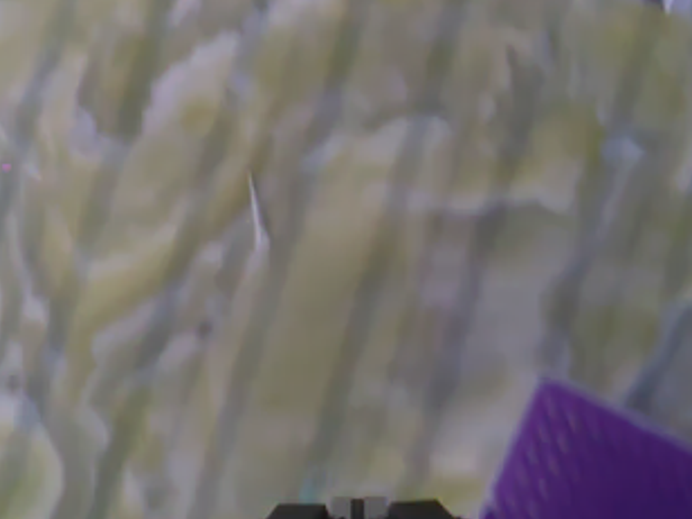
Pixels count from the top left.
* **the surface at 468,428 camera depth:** 41.3 centimeters.
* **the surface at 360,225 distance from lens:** 42.1 centimeters.
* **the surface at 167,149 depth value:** 42.6 centimeters.
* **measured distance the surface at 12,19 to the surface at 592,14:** 24.4 centimeters.
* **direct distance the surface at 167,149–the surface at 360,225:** 8.7 centimeters.
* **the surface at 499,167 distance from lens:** 42.0 centimeters.
